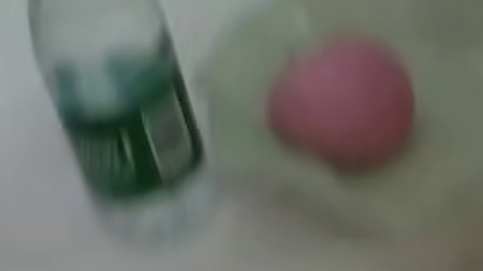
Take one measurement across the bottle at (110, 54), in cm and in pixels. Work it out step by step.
Physical span ≈ 5.7 cm
Opposite edges: (44, 76), (168, 35)
Apparent span = √((168 - 44)² + (76 - 35)²) = 131 px
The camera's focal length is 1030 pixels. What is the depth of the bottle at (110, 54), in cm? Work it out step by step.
Depth = focal length · physical span / apparent span = 1030 · 5.7 / 131 = 44.8 cm
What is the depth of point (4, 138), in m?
0.610
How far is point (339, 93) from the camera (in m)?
0.459
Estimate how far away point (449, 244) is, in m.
0.433
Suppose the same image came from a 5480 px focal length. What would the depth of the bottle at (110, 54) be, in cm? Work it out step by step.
Depth = focal length · physical span / apparent span = 5480 · 5.7 / 131 = 238.4 cm
